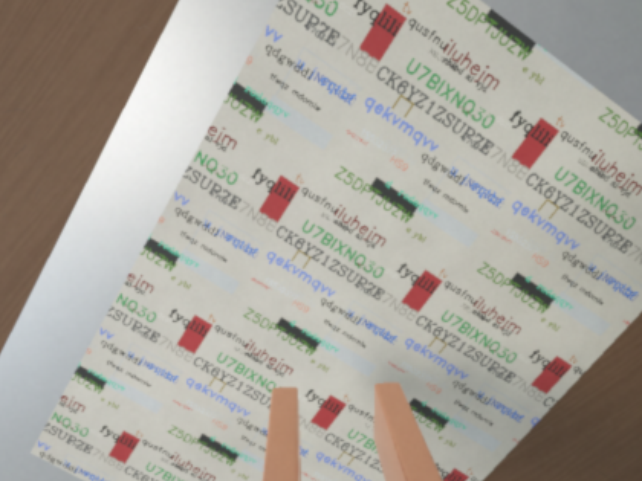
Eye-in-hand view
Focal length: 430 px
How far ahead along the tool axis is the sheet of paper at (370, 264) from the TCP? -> approx. 0.058 m
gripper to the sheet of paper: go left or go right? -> right
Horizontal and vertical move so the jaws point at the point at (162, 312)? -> 0.079 m left and 0.014 m up
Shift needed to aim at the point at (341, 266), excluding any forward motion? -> 0.007 m right and 0.038 m up
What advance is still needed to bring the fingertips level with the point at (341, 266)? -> approx. 0.059 m
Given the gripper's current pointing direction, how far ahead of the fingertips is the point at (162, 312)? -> approx. 0.063 m
